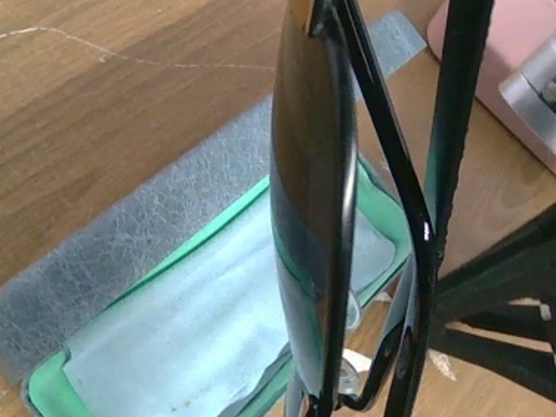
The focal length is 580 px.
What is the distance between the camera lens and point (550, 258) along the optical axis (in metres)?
0.19

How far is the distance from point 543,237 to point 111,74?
0.590 ft

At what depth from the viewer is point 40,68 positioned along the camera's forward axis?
0.739 feet

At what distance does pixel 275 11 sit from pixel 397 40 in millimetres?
63

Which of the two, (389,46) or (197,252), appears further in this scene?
(389,46)

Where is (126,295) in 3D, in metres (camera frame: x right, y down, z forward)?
(-0.053, 0.031, 0.204)

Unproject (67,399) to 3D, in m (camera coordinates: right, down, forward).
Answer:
(-0.069, 0.063, 0.186)

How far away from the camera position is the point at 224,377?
209mm

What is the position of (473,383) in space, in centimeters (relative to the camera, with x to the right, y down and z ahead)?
(9.1, 8.1, 26.0)

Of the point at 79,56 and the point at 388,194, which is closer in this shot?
the point at 79,56

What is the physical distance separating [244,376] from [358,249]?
0.249ft

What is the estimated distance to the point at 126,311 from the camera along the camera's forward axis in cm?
20.3

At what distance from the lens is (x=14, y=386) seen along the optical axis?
0.609ft

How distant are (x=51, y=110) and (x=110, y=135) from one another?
2.2 centimetres

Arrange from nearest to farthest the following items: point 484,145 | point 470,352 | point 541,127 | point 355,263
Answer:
point 541,127 < point 470,352 < point 355,263 < point 484,145

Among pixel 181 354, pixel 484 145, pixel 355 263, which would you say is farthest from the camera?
pixel 484 145

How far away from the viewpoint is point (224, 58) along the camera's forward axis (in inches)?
10.26

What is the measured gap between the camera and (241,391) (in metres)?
0.21

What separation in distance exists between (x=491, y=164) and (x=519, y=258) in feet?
0.38

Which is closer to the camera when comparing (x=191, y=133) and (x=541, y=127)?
(x=541, y=127)

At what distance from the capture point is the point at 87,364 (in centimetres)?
19.1

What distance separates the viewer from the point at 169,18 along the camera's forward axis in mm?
256

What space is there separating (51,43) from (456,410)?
0.23 metres
